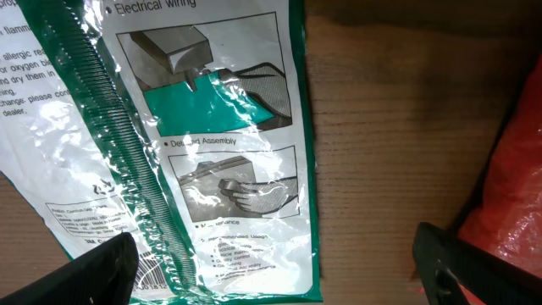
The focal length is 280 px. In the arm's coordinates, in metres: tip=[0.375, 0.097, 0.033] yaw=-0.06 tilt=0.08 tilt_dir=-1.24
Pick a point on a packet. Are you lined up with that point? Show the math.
Packet: at (157, 131)
Where the gripper would land: (266, 198)
Offset right in the image ≈ -0.041 m
Offset up in the image ≈ 0.034 m
Image right, in the arm's axes = (cos(yaw), sin(yaw)) = (cos(-0.06), sin(-0.06)) = (0.998, -0.060)
Image up, in the arm's axes = (-sin(yaw), cos(yaw)) = (0.060, 0.998)
Move = offset right · image right + offset up · image up = -0.041 · (0.998, -0.060) + 0.034 · (0.060, 0.998) = (-0.039, 0.036) m
Goal = tip + move = (0.375, 0.097) + (-0.039, 0.036) = (0.336, 0.133) m
Distance to move = √((-0.039)² + 0.036²) = 0.053 m
Lined up (within 0.02 m)? 0.053 ≥ 0.02, so no
